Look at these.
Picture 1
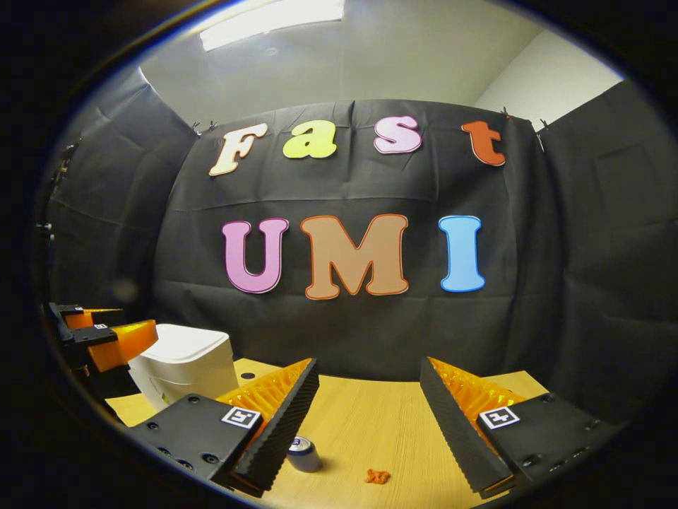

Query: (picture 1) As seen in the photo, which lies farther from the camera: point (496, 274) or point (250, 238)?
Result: Point (250, 238)
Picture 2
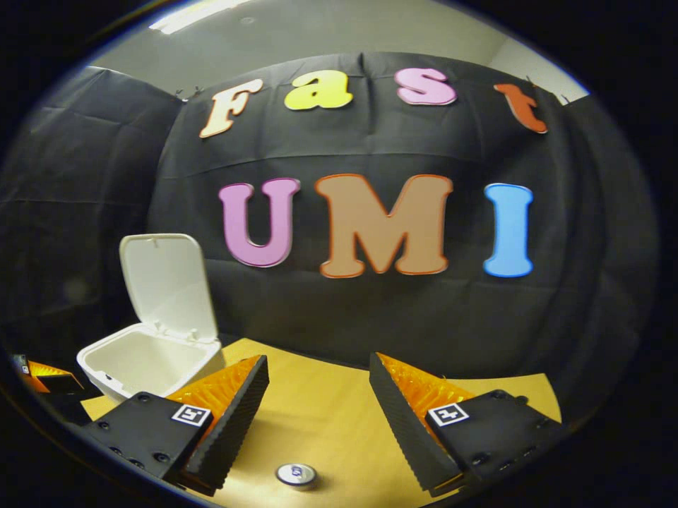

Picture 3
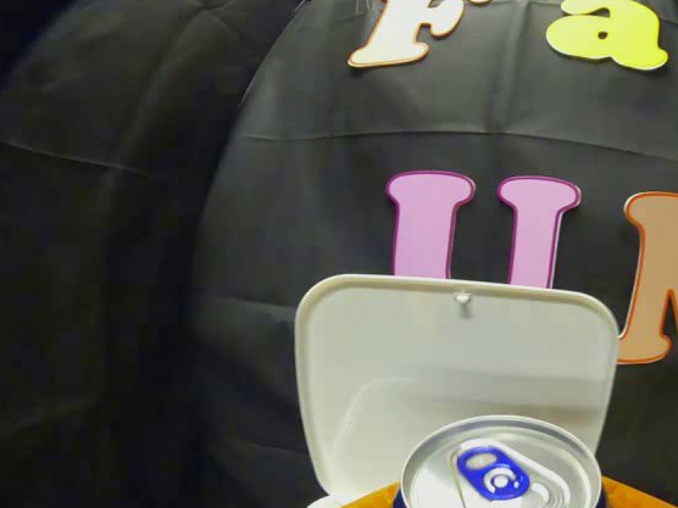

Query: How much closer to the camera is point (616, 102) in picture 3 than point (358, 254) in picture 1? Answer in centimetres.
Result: 28.4 centimeters
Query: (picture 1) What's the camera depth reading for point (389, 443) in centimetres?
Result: 31.1 centimeters
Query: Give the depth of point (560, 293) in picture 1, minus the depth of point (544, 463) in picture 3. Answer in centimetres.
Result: 47.7 centimeters
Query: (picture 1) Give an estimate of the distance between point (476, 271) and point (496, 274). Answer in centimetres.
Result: 8.0 centimeters
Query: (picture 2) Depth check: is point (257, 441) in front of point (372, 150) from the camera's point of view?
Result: Yes
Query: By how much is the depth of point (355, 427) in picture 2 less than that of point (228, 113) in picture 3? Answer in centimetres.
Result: 38.0 centimeters
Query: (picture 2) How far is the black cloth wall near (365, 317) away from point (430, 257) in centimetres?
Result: 24.4 centimeters
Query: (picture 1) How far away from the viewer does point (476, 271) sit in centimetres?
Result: 65.6 centimeters
